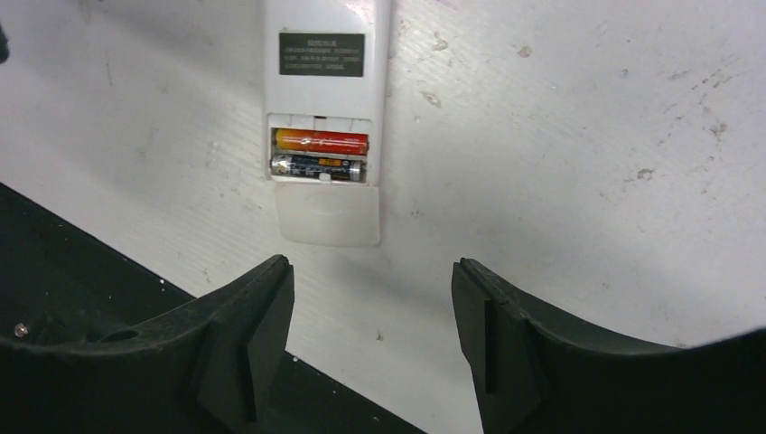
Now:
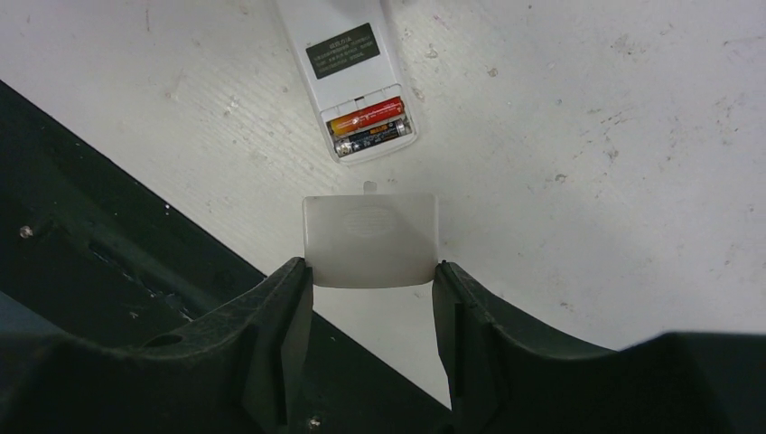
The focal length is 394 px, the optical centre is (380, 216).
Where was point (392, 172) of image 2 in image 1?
[415, 202]
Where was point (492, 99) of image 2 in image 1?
[530, 86]
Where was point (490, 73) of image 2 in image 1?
[522, 54]
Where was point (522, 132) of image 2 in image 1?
[579, 122]
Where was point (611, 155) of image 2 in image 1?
[717, 131]
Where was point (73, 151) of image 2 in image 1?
[57, 233]
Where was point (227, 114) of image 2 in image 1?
[209, 164]
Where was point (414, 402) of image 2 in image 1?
out of view
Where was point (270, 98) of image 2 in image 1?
[254, 136]
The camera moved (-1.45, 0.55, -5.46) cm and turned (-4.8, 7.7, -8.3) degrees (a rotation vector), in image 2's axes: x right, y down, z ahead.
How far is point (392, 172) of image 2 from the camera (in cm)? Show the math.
Match in image 1: (415, 202)
Lens distortion: small
Corrected for the turn = (415, 202) rotated by (4.8, -7.7, 8.3) degrees = (366, 170)
Shift in x = 366 − 392 = -26 px
Pixels from centre = 366 − 380 = -14 px
Depth = (focal length × move right − pixels from centre × move ahead) ÷ shift = (394 × (-1.45) − (-14) × (-5.46)) ÷ (-26) = (-571.3 − 76.44) ÷ (-26) = -647.74 ÷ (-26) = 24.9 cm
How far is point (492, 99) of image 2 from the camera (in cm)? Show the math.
Match in image 1: (530, 86)
Lens distortion: small
Corrected for the turn = (530, 86) rotated by (4.8, -7.7, 8.3) degrees = (494, 74)
Shift in y = 74 − 99 = -25 px
Pixels from centre = 74 − 216 = -142 px
Depth = (focal length × move down − pixels from centre × move ahead) ÷ shift = (394 × 0.55 − (-142) × (-5.46)) ÷ (-25) = (216.7 − 775.32) ÷ (-25) = -558.62 ÷ (-25) = 22.3 cm
